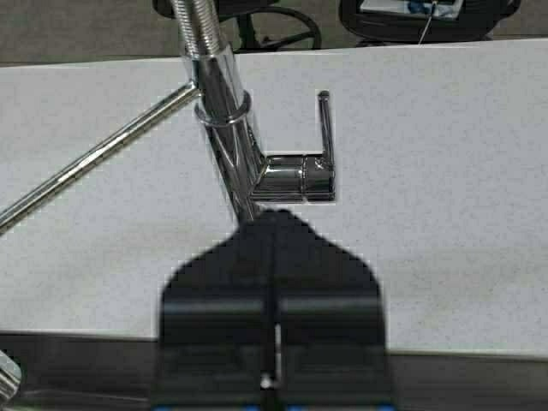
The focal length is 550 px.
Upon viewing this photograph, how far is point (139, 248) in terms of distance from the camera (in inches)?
25.07

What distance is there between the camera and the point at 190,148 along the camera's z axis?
735 millimetres

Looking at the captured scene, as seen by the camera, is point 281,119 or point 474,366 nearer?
point 474,366

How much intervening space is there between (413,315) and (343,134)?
10.61 inches

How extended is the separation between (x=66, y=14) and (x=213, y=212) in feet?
7.154

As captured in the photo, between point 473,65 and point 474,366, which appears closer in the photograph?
point 474,366

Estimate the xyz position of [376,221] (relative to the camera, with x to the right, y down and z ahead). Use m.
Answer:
(0.088, 0.032, 0.615)

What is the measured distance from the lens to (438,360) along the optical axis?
519 millimetres

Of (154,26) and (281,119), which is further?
(154,26)

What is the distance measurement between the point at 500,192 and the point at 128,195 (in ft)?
1.469

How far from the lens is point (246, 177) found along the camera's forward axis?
40.7 centimetres

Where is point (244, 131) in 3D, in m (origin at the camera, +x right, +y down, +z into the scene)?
(-0.036, -0.042, 0.378)

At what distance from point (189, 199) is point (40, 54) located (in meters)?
1.944

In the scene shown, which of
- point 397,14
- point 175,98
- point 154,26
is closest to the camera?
point 175,98

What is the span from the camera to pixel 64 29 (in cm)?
237.2

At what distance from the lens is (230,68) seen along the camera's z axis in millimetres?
348

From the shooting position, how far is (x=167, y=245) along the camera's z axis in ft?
2.080

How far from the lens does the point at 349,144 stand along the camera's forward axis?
70.0 cm

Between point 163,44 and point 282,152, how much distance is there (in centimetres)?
165.4

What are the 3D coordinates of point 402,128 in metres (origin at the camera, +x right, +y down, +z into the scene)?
(0.134, -0.083, 0.706)

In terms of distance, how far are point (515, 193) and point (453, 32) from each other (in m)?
0.854

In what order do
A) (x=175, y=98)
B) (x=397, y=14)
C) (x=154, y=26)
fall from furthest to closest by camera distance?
(x=154, y=26) → (x=397, y=14) → (x=175, y=98)

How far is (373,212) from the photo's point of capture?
62.3 centimetres
